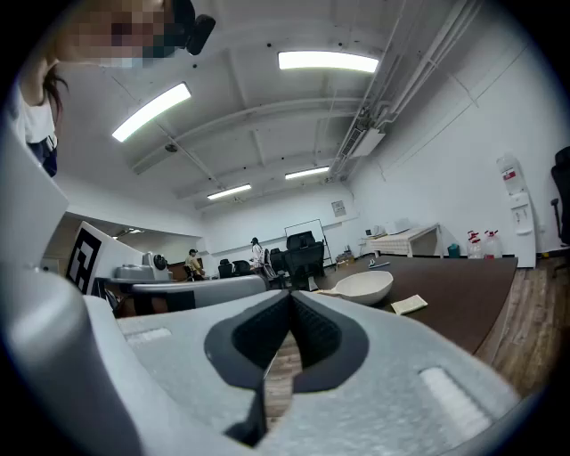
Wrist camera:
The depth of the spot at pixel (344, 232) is 4.8 m.
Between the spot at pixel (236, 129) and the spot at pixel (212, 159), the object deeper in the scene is the spot at pixel (212, 159).
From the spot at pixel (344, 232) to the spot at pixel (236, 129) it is 4.5 m.
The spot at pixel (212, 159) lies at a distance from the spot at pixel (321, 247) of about 3.3 m.
